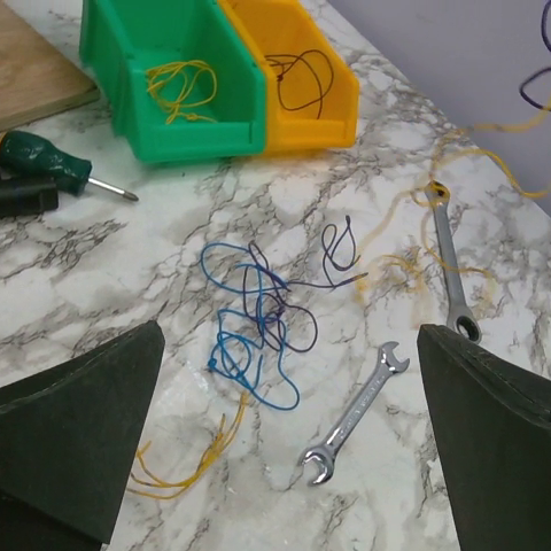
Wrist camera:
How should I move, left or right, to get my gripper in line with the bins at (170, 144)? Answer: Left
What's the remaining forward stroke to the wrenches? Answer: 6.2 cm
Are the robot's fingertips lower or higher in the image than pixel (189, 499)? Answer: Higher
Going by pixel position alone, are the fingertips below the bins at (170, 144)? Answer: Yes
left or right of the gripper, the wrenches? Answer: Right
